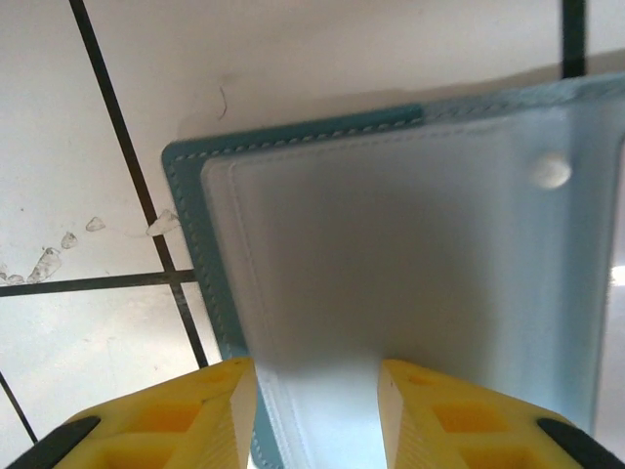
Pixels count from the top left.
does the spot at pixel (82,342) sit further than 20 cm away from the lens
No.
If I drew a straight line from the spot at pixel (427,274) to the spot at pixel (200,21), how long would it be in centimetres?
7.4 cm.
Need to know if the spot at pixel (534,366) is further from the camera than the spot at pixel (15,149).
No.
